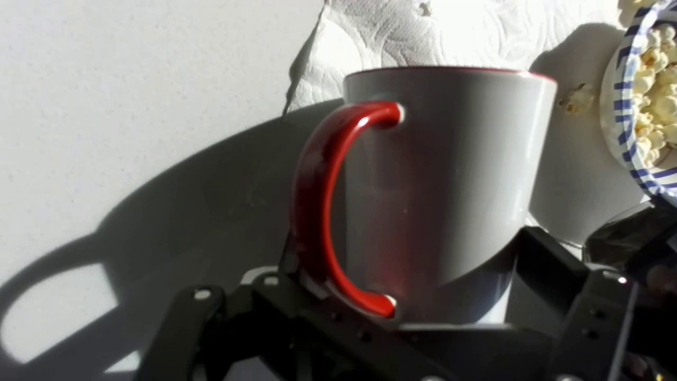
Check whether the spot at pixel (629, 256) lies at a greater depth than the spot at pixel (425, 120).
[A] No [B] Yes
B
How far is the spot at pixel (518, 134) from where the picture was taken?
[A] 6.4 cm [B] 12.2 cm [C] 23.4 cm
B
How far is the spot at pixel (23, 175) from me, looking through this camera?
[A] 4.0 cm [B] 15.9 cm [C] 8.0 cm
B
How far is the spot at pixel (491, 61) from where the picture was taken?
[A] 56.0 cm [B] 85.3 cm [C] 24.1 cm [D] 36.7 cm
C
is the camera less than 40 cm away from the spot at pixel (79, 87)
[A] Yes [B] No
A
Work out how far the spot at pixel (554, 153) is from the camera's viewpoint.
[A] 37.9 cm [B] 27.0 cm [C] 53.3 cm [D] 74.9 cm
B
